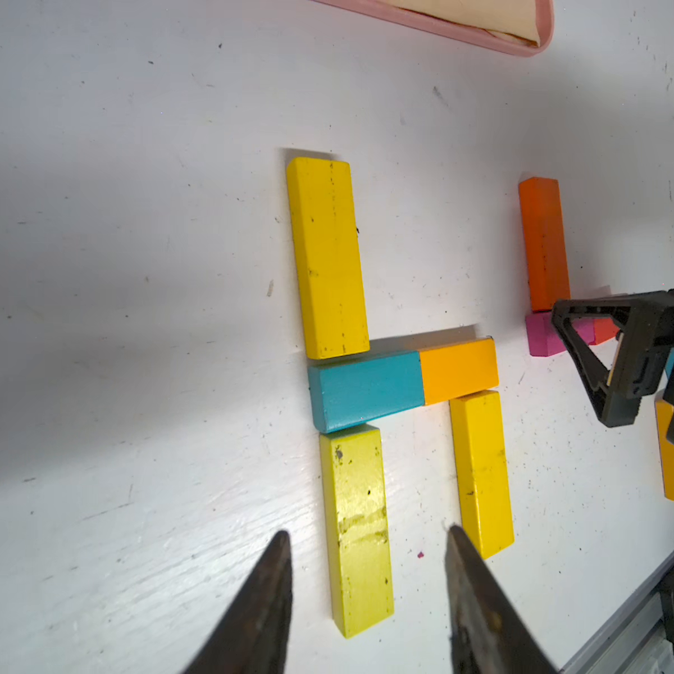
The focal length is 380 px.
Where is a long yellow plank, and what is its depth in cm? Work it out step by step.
Pixel: (474, 410)
Opposite edges: (457, 477), (507, 472)
Size in the image = √((507 − 457)² + (477 − 472)²) = 50 px
Actual size ≈ 3.2 cm
Depth = focal length × actual size ÷ size in the image = 380 × 3.2 ÷ 50 = 24.3 cm
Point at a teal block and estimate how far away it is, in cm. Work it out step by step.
Pixel: (362, 389)
Opposite edges: (361, 357), (371, 420)
Size in the image = √((371 − 361)² + (420 − 357)²) = 64 px
Actual size ≈ 3.0 cm
Depth = focal length × actual size ÷ size in the image = 380 × 3.0 ÷ 64 = 17.8 cm
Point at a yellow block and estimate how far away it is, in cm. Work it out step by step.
Pixel: (320, 183)
Opposite edges: (296, 259), (358, 253)
Size in the image = √((358 − 296)² + (259 − 253)²) = 62 px
Actual size ≈ 3.1 cm
Depth = focal length × actual size ÷ size in the image = 380 × 3.1 ÷ 62 = 19.0 cm
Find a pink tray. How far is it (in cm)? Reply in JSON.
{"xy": [441, 24], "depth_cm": 23.0}
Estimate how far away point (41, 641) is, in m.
0.135
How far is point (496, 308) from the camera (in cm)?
26.1
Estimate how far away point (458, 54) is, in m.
0.252
